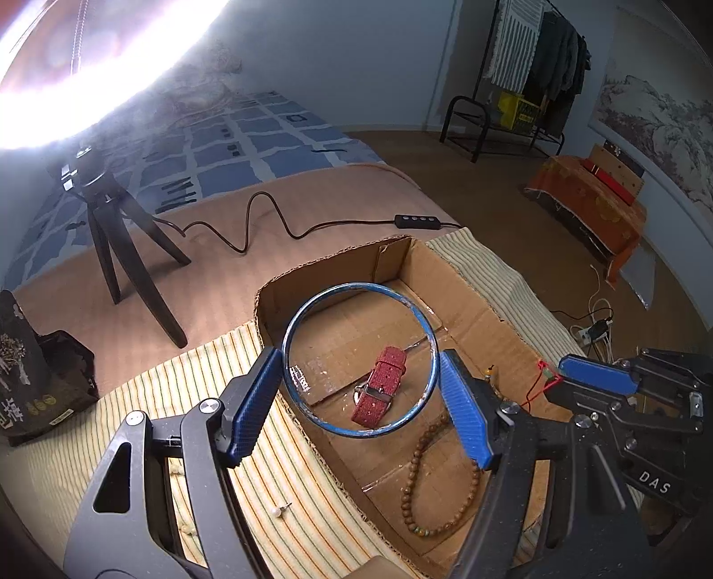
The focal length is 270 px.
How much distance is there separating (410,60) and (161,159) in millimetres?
1602

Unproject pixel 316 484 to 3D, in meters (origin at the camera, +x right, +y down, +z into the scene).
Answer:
(-0.031, 0.153, 0.163)

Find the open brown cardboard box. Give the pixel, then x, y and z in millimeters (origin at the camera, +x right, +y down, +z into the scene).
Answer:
(450, 295), at (89, 14, 253)

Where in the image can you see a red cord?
[537,385]

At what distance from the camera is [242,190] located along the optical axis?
406 millimetres

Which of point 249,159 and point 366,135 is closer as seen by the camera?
point 249,159

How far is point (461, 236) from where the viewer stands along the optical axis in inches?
14.98

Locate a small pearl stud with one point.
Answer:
(279, 512)

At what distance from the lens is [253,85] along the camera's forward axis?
1.059 metres

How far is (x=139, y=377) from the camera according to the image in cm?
18.7

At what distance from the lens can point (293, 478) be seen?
0.164m

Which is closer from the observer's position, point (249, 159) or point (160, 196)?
point (160, 196)

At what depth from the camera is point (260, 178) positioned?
459 mm

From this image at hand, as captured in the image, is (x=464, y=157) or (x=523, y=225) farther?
(x=464, y=157)

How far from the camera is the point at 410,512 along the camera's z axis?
0.147 metres

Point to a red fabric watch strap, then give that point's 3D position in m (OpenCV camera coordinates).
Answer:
(381,388), at (0.016, 0.068, 0.167)

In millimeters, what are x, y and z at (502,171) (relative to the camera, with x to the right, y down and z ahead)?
(942, -712, 1502)

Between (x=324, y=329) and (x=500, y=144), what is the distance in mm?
2489

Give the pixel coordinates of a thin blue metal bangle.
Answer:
[359, 359]

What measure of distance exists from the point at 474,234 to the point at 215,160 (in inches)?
35.78

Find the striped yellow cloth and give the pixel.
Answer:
(312, 512)

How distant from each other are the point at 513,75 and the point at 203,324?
209.5 cm

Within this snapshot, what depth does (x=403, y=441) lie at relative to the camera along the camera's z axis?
191mm
